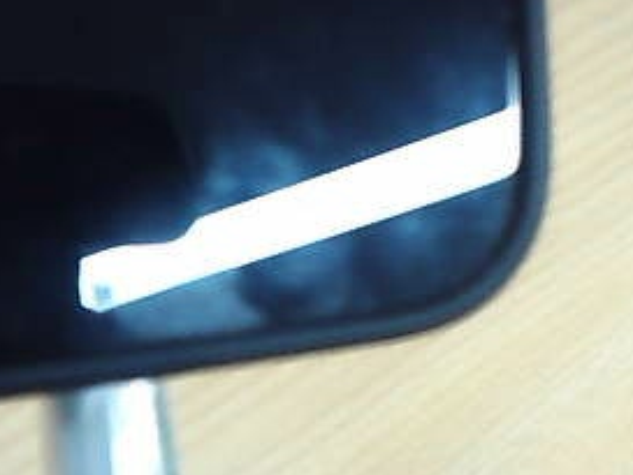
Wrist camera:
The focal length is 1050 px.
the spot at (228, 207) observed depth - 7 cm
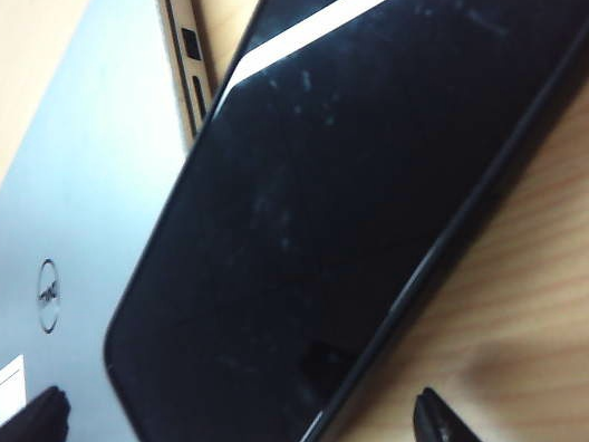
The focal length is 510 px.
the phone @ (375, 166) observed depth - 11 cm
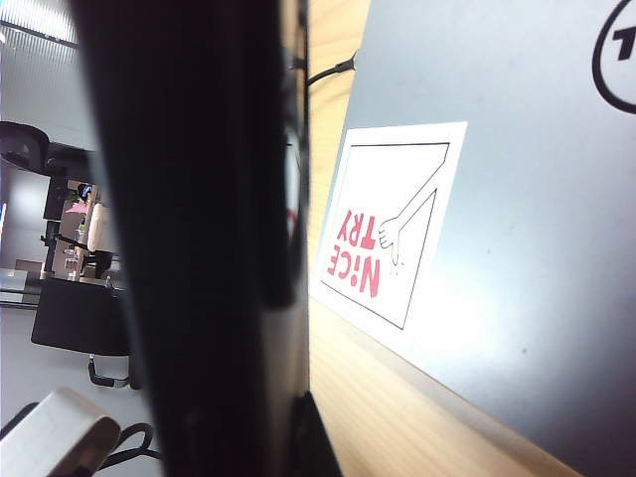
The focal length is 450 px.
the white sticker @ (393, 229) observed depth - 20 cm
